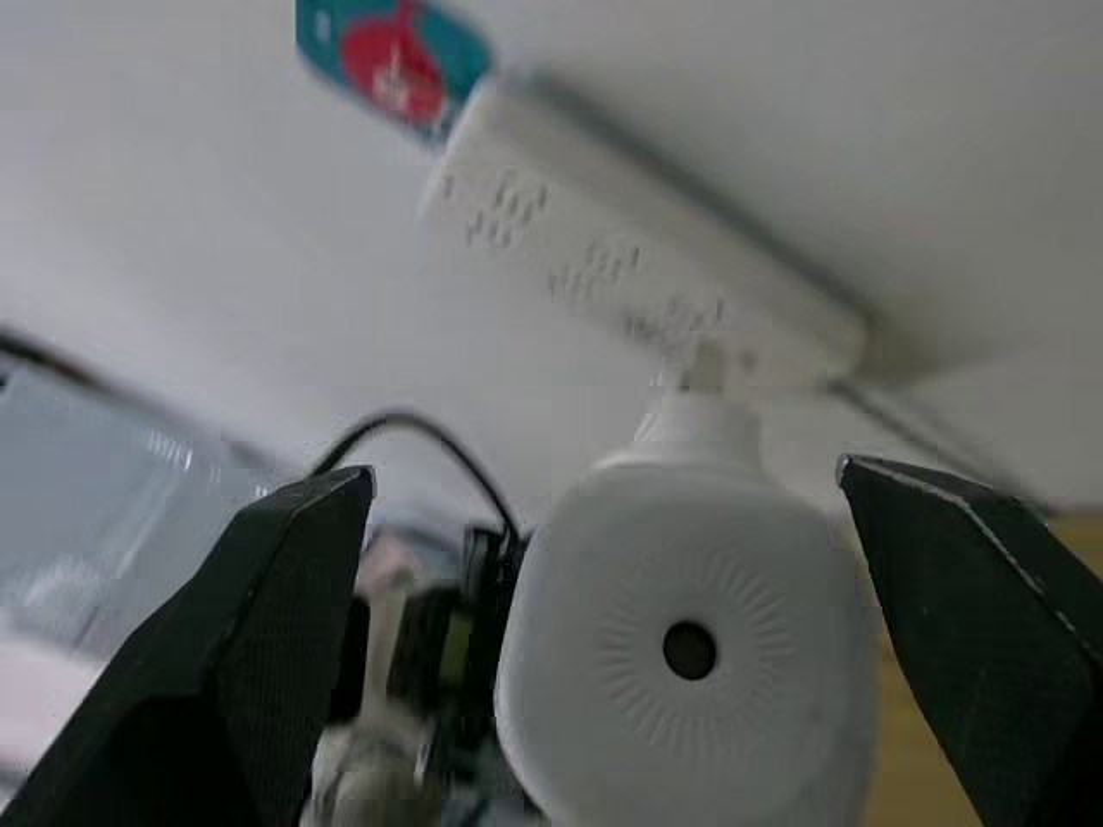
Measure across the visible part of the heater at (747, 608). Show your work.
Real span ≈ 4.8 cm
Edge pixels: (513, 607), (876, 609)
Span in the image = √((876 − 513)² + (609 − 607)²) = 363 px
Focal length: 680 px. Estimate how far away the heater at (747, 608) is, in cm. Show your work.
Depth = focal length × real span / span in the image = 680 × 4.8 / 363 = 9.0 cm
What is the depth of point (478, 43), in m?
0.241
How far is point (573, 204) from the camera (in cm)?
25.1
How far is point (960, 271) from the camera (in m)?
0.240
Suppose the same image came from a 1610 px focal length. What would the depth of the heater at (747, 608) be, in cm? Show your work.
Depth = focal length × real span / span in the image = 1610 × 4.8 / 363 = 21.3 cm
